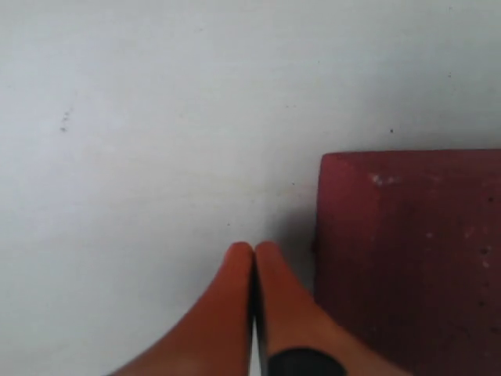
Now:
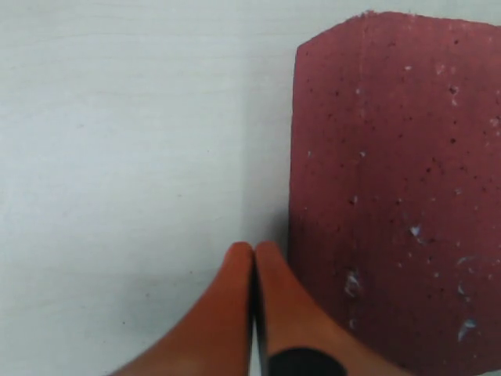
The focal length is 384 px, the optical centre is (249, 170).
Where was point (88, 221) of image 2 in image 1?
[197, 123]
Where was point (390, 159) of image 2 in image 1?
out of view
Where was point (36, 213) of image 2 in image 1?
[152, 111]
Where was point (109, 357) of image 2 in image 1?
[212, 254]
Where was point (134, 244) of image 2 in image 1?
[238, 149]
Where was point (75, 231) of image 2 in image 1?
[186, 132]
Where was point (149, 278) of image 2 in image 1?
[251, 184]
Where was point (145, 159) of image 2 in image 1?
[253, 65]
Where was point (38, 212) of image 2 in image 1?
[154, 111]
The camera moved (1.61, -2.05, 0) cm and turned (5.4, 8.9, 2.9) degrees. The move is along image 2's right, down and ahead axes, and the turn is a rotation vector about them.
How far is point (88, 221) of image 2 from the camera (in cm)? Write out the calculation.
Same point in image 1: (197, 123)
Lens distortion: small
Corrected for the turn = (197, 123) rotated by (-5.4, -8.9, -2.9) degrees = (134, 163)
Disparity in y = 163 - 221 = -58 px
Pixels from centre = 163 - 170 = -7 px
Depth = (focal length × move down - pixels from centre × move ahead) / disparity = (384 × (-2.05) - (-7) × 0) / (-58) = (-787.2 - 0) / (-58) = -787.2 / (-58) = 13.6 cm
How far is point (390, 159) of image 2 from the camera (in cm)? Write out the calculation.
Same point in image 1: out of view, so can't triangulate
Estimated depth ≈ 10.5 cm
